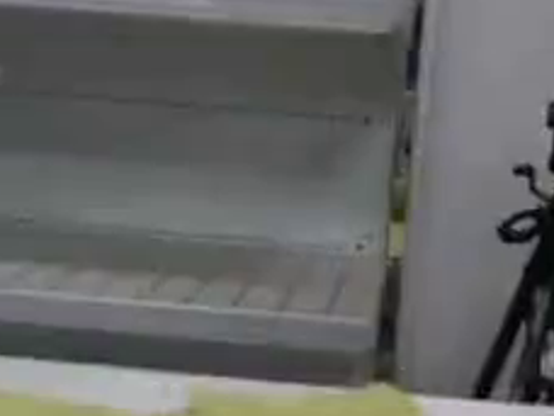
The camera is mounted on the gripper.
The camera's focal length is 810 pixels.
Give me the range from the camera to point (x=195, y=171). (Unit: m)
It's 1.33 meters away.
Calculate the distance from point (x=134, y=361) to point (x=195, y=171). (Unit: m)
Just about 0.33 meters.
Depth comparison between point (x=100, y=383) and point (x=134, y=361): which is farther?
Point (x=134, y=361) is farther.
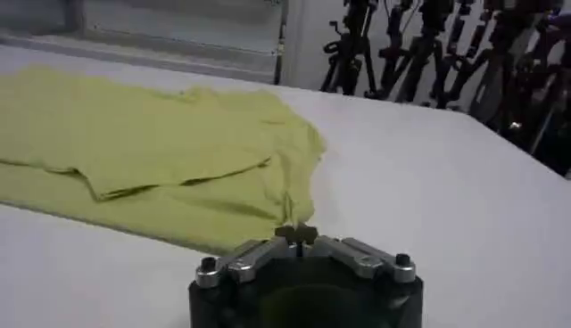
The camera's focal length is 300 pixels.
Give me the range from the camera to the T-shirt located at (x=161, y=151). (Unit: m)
It's 0.33 meters away.
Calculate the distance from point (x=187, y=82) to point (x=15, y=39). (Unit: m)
Just about 0.87 meters.
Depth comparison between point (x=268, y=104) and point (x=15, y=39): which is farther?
Point (x=15, y=39) is farther.
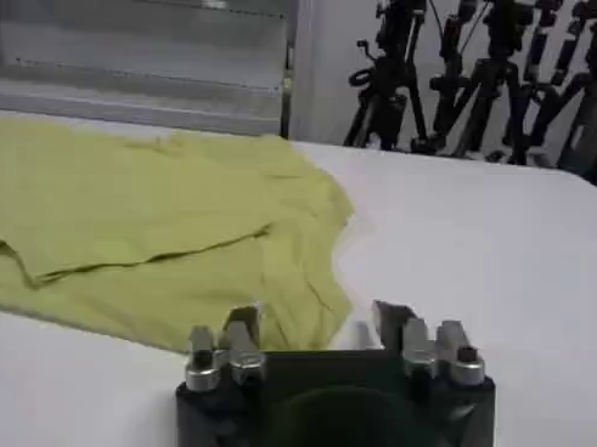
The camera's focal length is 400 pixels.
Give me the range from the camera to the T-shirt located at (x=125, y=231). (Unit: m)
It's 0.31 meters away.
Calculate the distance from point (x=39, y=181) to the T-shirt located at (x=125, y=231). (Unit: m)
Just about 0.14 meters.
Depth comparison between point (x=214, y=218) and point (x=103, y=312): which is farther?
Point (x=214, y=218) is farther.
